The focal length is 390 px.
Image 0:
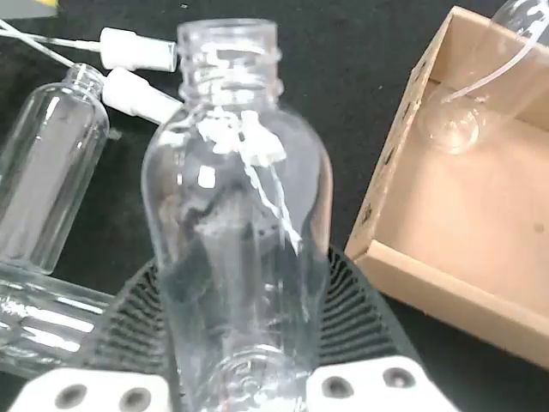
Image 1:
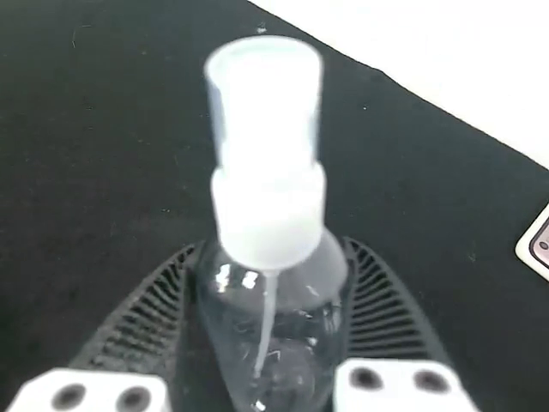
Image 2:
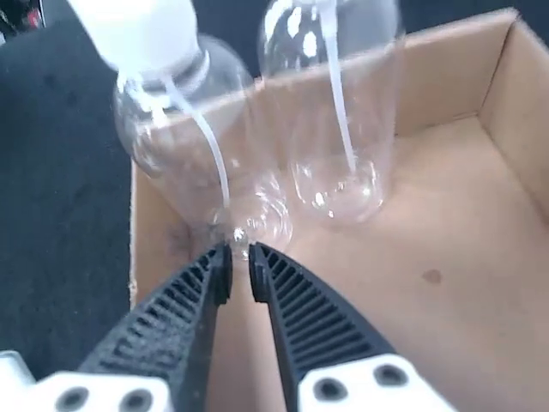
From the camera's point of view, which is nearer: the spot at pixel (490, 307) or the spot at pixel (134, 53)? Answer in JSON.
{"answer": "spot at pixel (134, 53)"}
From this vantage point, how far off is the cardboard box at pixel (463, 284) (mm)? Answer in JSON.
{"answer_mm": 148}
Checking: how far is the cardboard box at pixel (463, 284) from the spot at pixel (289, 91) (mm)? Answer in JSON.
{"answer_mm": 97}
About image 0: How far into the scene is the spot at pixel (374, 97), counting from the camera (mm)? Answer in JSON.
{"answer_mm": 245}
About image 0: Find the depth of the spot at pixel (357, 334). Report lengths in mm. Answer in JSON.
{"answer_mm": 119}
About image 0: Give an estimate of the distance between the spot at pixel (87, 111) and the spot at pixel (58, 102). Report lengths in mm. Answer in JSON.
{"answer_mm": 14}
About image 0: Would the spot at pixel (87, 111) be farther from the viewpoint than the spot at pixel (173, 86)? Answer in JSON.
{"answer": false}
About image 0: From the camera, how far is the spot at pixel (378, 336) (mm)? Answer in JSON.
{"answer_mm": 116}
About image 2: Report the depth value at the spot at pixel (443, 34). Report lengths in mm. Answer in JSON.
{"answer_mm": 144}
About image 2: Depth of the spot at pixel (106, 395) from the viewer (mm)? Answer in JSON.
{"answer_mm": 72}
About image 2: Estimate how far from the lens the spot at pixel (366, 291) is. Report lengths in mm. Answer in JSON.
{"answer_mm": 154}
